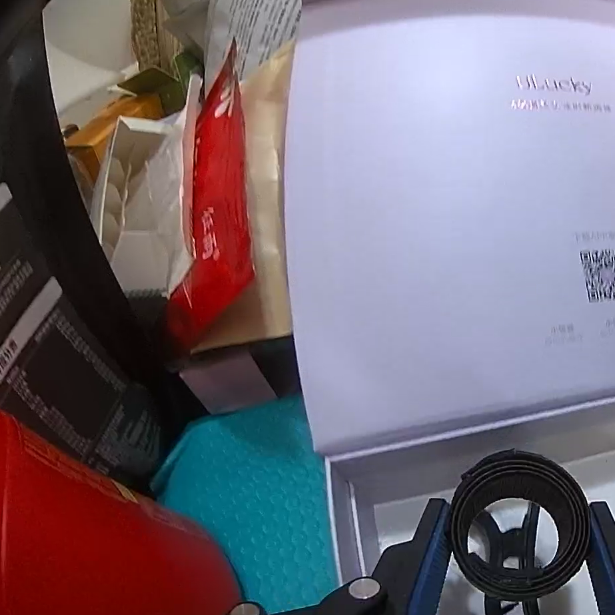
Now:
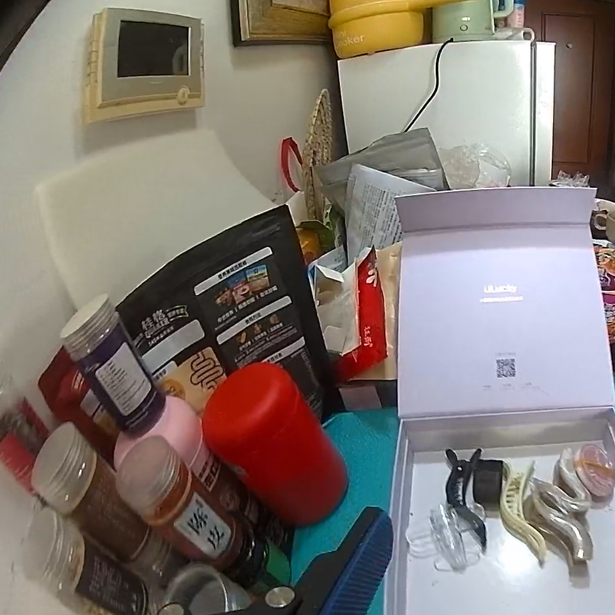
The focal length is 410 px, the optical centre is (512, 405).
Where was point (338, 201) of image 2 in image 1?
[195, 36]
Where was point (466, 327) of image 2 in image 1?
[482, 167]
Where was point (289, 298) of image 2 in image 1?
[7, 189]
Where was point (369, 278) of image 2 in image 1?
[221, 107]
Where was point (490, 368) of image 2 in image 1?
[569, 276]
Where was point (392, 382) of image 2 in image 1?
[285, 339]
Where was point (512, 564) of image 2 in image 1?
out of view
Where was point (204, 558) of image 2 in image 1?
out of view
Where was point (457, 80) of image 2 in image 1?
out of view
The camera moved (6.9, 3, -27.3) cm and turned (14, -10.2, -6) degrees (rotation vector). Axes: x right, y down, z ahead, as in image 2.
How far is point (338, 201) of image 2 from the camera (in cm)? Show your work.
Same point in image 1: (195, 36)
Lens distortion: too large to triangulate
Depth by eye ≈ 54.0 cm
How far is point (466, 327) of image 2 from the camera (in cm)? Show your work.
Same point in image 1: (482, 167)
Lens distortion: too large to triangulate
Depth by eye ≈ 41.9 cm
